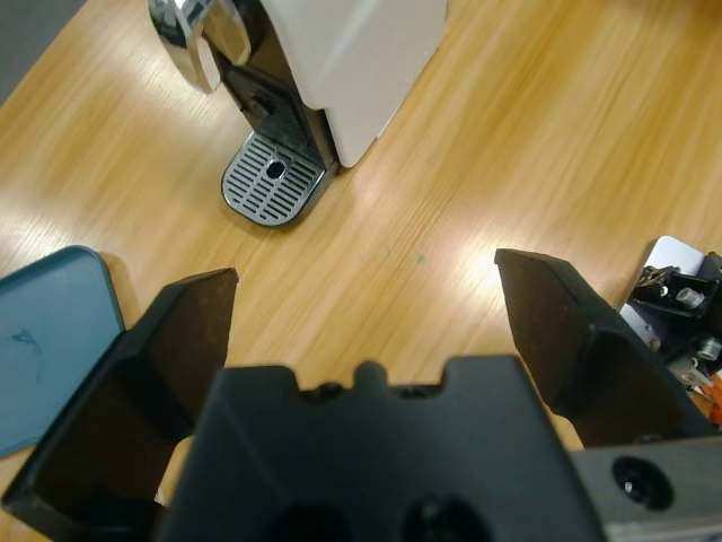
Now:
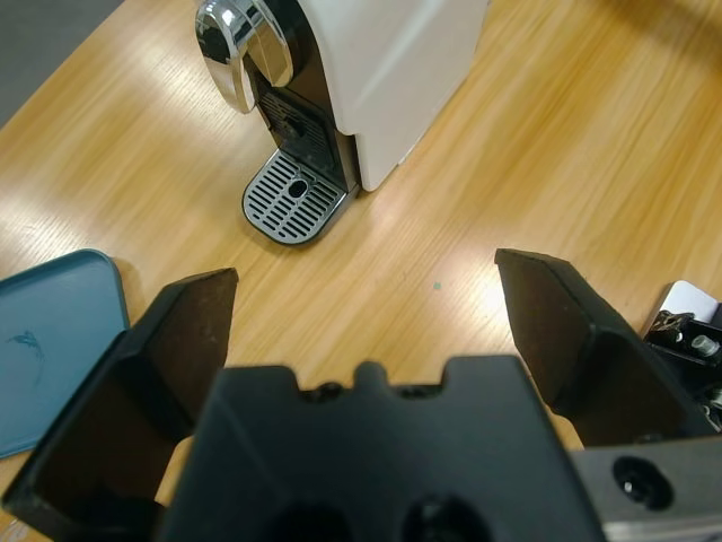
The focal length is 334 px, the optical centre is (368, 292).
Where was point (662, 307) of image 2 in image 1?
[647, 263]
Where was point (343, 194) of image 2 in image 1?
[321, 172]
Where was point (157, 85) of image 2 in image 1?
[130, 76]
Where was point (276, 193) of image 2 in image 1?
[255, 176]
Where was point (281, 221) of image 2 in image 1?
[261, 204]
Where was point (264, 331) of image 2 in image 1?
[254, 314]
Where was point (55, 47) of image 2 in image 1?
[33, 49]
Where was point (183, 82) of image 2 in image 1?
[155, 72]
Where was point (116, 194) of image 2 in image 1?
[98, 189]
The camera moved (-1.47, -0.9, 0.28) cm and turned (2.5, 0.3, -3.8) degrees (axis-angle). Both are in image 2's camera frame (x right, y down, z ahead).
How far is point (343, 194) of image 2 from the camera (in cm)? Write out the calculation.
In image 1: (321, 172)
Lens distortion: small
With the camera's turn undone = (321, 172) rotated by (-2.5, -0.3, 3.8) degrees = (327, 185)
Disparity in x = 327 - 343 = -16 px
Pixels from centre = 327 - 368 = -41 px
Depth = (focal length × move right - pixels from centre × move ahead) / disparity = (334 × (-1.47) - (-41) × 0.28) / (-16) = (-490.98 - (-11.48)) / (-16) = -479.5 / (-16) = 30.0 cm
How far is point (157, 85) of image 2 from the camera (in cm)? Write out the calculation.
In image 1: (130, 76)
Lens distortion: small
With the camera's turn undone = (130, 76) rotated by (-2.5, -0.3, 3.8) degrees = (148, 81)
Disparity in x = 148 - 157 = -9 px, too small to triangulate
Depth by eye ≈ 37.6 cm
